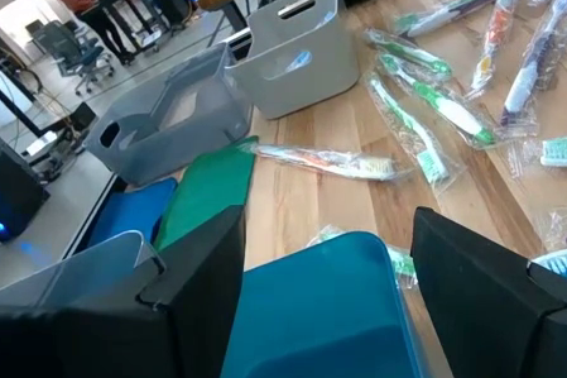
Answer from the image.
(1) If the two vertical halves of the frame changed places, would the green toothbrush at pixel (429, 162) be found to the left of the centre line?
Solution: Yes
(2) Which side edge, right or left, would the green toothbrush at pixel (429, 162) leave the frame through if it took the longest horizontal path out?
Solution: Left
